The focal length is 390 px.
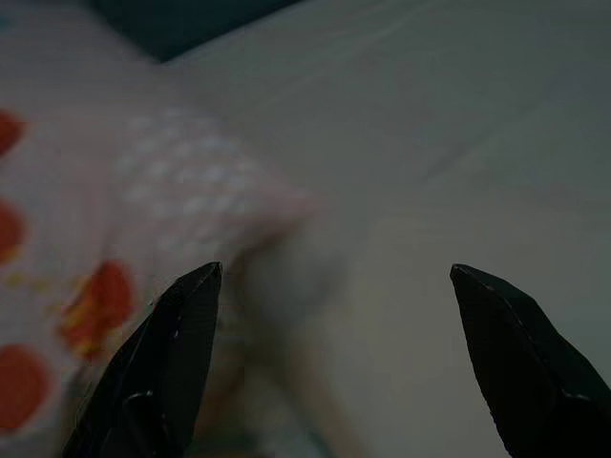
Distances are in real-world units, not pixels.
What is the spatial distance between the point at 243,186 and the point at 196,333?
30.4cm

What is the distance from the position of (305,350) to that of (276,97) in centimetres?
34.3

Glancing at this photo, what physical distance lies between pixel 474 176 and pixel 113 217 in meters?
0.344

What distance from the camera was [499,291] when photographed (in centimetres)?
8.9

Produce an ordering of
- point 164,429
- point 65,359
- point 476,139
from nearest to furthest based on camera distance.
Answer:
point 164,429 < point 65,359 < point 476,139

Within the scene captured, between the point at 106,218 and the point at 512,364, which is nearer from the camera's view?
the point at 512,364

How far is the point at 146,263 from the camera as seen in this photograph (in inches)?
12.94

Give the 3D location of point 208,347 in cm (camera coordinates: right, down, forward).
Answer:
(-2.5, 3.2, 10.0)

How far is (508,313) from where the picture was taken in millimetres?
83

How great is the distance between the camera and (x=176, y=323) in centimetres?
8.1

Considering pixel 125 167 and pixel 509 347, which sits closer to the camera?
pixel 509 347

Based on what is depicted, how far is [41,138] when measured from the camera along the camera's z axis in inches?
12.21

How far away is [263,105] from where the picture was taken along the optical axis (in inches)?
19.84

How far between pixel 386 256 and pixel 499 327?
260 millimetres

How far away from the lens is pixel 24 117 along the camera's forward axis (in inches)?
12.45

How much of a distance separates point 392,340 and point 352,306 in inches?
1.61

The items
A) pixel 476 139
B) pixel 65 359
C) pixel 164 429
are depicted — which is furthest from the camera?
pixel 476 139

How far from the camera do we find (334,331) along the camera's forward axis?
1.015 feet

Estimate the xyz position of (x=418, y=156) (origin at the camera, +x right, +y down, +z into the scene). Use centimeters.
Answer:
(12.2, -7.2, 41.5)

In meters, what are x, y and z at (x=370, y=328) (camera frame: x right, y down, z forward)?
(0.053, 0.085, 0.309)

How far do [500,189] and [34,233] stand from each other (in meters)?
0.414

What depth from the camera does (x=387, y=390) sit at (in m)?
0.286
